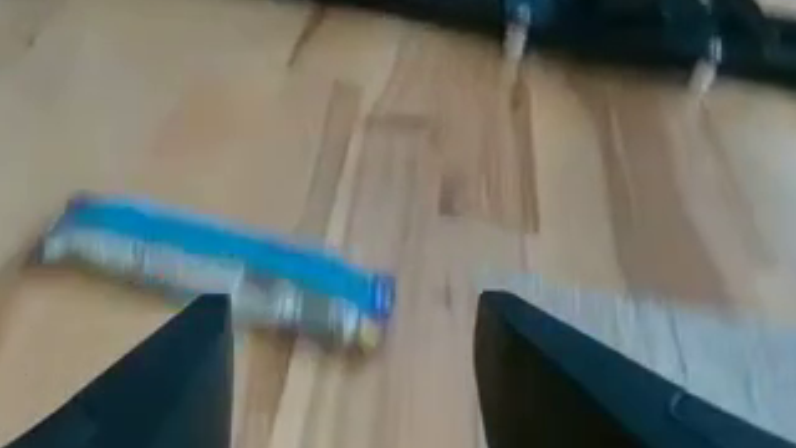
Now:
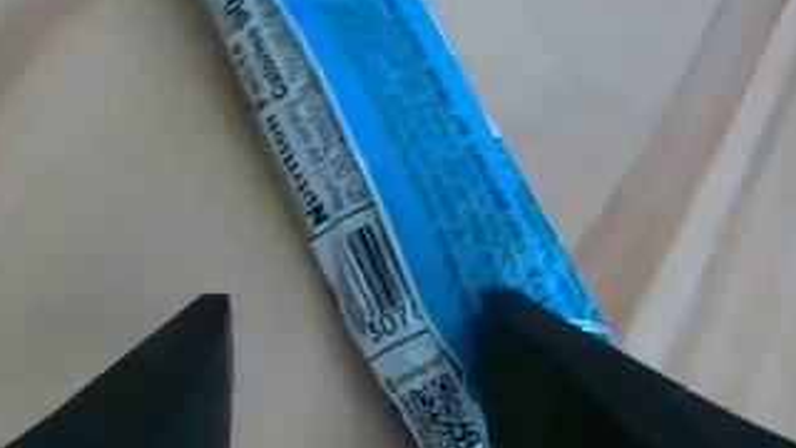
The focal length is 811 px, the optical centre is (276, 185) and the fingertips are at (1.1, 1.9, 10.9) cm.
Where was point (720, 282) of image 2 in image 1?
[351, 252]
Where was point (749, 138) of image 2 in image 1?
[344, 204]
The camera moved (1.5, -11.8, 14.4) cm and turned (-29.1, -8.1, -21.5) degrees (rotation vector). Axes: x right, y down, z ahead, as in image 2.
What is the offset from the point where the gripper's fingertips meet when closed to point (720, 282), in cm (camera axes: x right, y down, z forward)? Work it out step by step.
Match in image 1: (351, 252)
Lens distortion: small
Without the rotation = (351, 252) rotated by (29.1, 8.1, 21.5) degrees = (530, -125)
Parallax in y = -125 - 282 = -407 px
Pixels from centre = -125 - 185 = -310 px
Depth = (focal length · move down - pixels from centre · move ahead) / parallax = (811 · (-11.8) - (-310) · 14.4) / (-407) = (-9569.8 - (-4464)) / (-407) = -5105.8 / (-407) = 12.5 cm
Right of the camera = (x - centre x) · depth / focal length = (720 - 276) · 12.5 / 811 = 6.8 cm
Down from the camera = (y - centre y) · depth / focal length = (282 - 185) · 12.5 / 811 = 1.5 cm
From the fingertips = (right, down, depth) - fingertips = (6.8, 1.5, 12.5) - (1.1, 1.9, 10.9) = (5.7, -0.4, 1.6) cm
If I closed now, would that point be between the fingertips? no
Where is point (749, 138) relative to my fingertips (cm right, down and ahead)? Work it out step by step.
Match in image 1: (344, 204)
Lens distortion: small
Without the rotation = (344, 204) rotated by (29.1, 8.1, 21.5) degrees = (548, -183)
Parallax in y = -183 - 138 = -321 px
Pixels from centre = -183 - 185 = -368 px
Depth = (focal length · move down - pixels from centre · move ahead) / parallax = (811 · (-11.8) - (-368) · 14.4) / (-321) = (-9569.8 - (-5299.2)) / (-321) = -4270.6 / (-321) = 13.3 cm
Right of the camera = (x - centre x) · depth / focal length = (749 - 276) · 13.3 / 811 = 7.8 cm
Down from the camera = (y - centre y) · depth / focal length = (138 - 185) · 13.3 / 811 = -0.8 cm
From the fingertips = (right, down, depth) - fingertips = (7.8, -0.8, 13.3) - (1.1, 1.9, 10.9) = (6.7, -2.7, 2.4) cm
If I closed now, would that point be between the fingertips? no
